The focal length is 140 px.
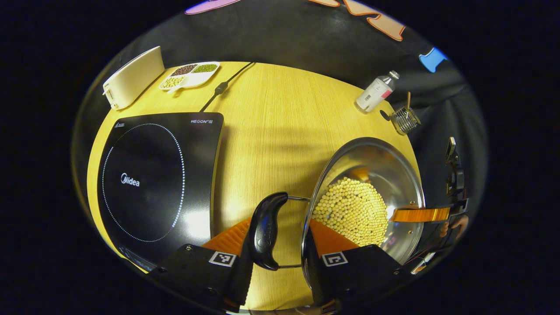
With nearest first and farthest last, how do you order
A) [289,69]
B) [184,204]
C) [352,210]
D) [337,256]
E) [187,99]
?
[337,256] < [184,204] < [352,210] < [187,99] < [289,69]

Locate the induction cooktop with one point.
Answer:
[153,179]

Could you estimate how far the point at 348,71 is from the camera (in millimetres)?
380

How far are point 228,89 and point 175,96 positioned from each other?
0.14 metres

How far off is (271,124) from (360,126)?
10.10 inches

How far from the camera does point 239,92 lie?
11.70 inches

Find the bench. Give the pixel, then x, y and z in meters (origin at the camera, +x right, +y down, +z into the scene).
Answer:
(280,127), at (0.000, -0.075, 0.276)

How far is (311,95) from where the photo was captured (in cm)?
34.5

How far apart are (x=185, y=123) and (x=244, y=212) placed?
7.03 inches

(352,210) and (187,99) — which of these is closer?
(352,210)

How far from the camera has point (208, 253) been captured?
2.38 inches

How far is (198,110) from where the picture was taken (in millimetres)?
235

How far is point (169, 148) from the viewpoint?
0.491 ft

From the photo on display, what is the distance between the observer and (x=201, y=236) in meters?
0.12

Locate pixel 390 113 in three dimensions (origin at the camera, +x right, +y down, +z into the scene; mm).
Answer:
(488, -230, 446)

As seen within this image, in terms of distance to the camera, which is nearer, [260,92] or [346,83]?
[260,92]

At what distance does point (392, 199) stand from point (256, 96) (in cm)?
39.5

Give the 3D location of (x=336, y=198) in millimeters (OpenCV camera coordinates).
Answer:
(90, 71, 204)

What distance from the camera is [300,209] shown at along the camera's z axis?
0.20 meters
